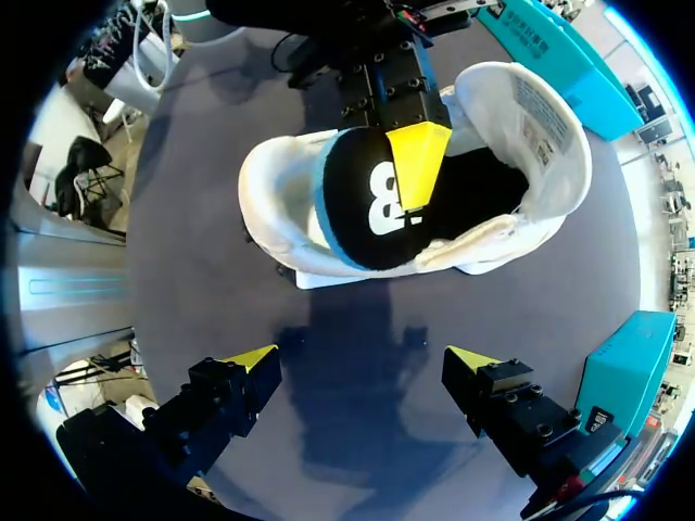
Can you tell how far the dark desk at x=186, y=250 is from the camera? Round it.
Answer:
19 centimetres.
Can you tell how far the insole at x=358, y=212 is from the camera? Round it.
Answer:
8 centimetres.
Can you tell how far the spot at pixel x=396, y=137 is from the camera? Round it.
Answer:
8 centimetres.
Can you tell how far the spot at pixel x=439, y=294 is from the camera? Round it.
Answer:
20 centimetres.
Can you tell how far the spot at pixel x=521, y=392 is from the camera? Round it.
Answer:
6 centimetres.
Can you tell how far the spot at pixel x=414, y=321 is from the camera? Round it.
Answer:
20 centimetres.
